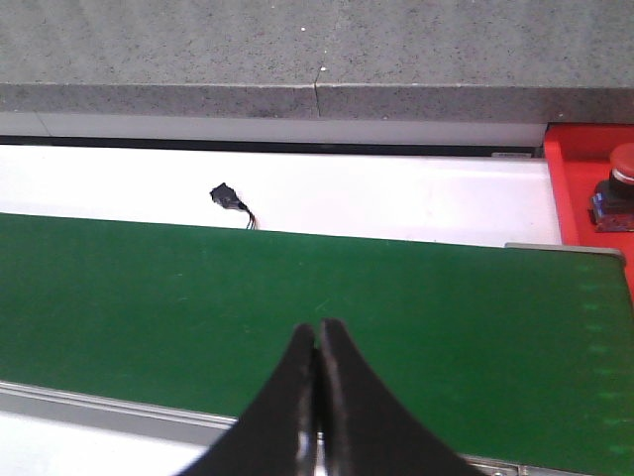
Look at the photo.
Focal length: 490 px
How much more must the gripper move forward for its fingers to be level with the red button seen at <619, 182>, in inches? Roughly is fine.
~11 in

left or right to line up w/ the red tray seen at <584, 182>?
Right

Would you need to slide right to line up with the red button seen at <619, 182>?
Yes

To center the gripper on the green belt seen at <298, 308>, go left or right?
Left

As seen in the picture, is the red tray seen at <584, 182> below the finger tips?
No

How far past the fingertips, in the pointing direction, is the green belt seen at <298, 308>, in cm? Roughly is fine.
~20 cm

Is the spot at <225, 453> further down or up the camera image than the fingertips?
Down

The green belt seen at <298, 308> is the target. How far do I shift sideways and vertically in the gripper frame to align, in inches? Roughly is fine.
Left 1 in; down 4 in

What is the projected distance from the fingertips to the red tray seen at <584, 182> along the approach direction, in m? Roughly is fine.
~0.36 m

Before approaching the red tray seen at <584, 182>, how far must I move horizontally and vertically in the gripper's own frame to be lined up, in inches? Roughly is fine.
Right 10 in; down 2 in

